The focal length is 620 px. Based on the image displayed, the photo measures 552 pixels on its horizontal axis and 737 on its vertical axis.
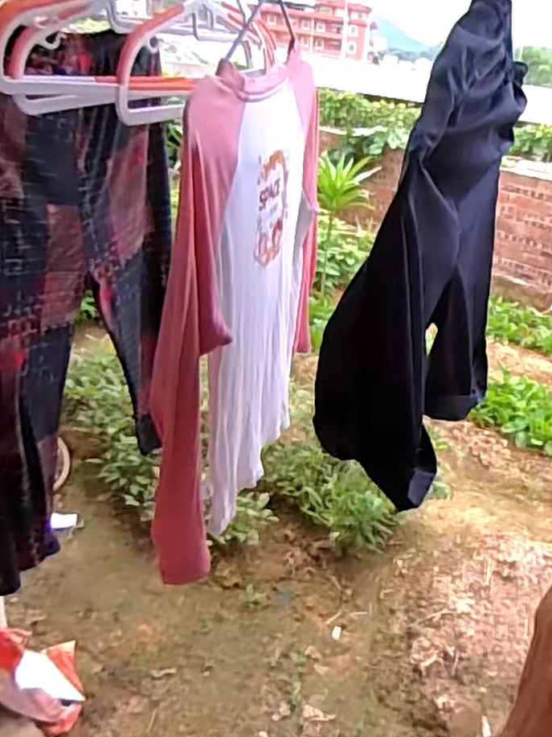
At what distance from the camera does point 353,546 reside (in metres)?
1.976

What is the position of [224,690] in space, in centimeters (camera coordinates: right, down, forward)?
(-12.3, 85.4, 170.1)

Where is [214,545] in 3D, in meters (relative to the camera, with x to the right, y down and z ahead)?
(-0.176, 0.546, 1.976)

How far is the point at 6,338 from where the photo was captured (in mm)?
838

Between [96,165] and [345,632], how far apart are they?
1.471 m

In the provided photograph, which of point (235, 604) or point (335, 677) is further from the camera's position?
point (235, 604)

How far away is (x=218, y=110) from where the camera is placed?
1.614 feet

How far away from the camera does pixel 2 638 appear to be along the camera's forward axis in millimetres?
1439

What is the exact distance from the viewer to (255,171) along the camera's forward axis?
58.4cm

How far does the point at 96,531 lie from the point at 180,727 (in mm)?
781

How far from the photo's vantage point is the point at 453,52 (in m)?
0.352

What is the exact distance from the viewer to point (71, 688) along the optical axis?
1.693 m

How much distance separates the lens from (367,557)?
198.2 cm

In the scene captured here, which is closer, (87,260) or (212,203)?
(212,203)

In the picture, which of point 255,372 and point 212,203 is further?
point 255,372

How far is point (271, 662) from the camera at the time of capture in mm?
1776

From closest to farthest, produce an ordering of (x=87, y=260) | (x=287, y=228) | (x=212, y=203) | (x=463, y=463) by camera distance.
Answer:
1. (x=212, y=203)
2. (x=287, y=228)
3. (x=87, y=260)
4. (x=463, y=463)

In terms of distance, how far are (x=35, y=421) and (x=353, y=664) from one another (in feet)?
4.111

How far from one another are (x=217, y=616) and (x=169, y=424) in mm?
1531

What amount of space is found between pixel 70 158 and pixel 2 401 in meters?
0.329

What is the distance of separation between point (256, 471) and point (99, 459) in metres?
1.777

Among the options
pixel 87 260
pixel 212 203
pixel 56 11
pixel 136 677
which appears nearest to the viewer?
pixel 212 203

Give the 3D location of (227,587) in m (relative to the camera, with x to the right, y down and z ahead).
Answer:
(-0.133, 0.671, 1.960)
